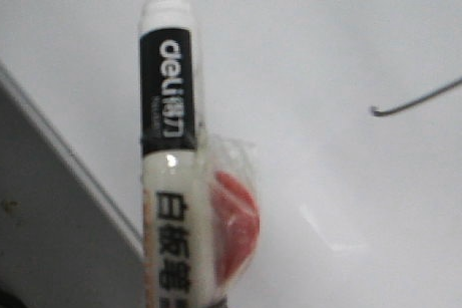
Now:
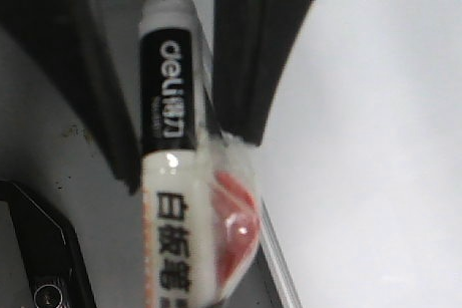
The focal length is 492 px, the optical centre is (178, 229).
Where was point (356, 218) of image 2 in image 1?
hidden
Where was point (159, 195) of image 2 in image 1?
moved
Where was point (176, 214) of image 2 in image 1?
moved
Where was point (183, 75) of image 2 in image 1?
moved
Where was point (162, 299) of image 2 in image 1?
moved
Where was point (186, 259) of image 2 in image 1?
moved
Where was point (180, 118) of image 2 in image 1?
moved
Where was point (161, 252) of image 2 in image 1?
moved
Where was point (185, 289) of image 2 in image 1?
moved
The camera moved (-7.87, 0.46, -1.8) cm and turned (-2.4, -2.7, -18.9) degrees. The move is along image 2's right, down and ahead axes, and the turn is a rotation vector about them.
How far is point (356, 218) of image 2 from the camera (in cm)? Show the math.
In image 1: hidden, so can't triangulate
Depth ~ 36.2 cm
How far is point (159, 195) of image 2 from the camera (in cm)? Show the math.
In image 1: it moved, so can't triangulate
Depth ~ 11.1 cm
